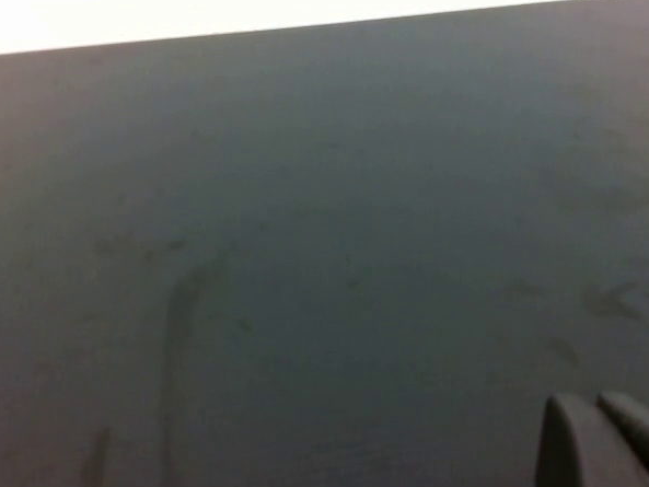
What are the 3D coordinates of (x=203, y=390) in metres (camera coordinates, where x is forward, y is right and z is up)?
(0.300, -0.055, -0.067)

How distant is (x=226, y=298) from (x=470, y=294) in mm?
127

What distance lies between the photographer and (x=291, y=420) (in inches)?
11.21

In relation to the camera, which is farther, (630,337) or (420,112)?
(420,112)

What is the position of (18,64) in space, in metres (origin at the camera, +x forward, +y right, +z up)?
(0.593, -0.268, 0.157)

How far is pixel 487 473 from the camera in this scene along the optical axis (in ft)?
0.85

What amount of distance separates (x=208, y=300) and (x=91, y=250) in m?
0.08

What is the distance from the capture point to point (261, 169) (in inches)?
17.59

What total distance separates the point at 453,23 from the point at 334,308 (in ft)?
1.33

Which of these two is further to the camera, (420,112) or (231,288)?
(420,112)

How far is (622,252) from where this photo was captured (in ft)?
1.19

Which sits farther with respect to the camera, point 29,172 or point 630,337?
point 29,172

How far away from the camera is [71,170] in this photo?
1.470ft

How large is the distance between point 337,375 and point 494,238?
134 millimetres

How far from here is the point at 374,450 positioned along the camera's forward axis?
0.27 meters

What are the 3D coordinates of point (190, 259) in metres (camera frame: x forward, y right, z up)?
(0.373, -0.075, -0.009)

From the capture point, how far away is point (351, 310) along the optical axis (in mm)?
337

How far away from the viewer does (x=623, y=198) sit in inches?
15.83

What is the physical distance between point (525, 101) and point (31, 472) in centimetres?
41.5

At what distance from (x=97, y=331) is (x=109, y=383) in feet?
0.12

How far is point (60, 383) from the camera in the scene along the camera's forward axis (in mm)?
306
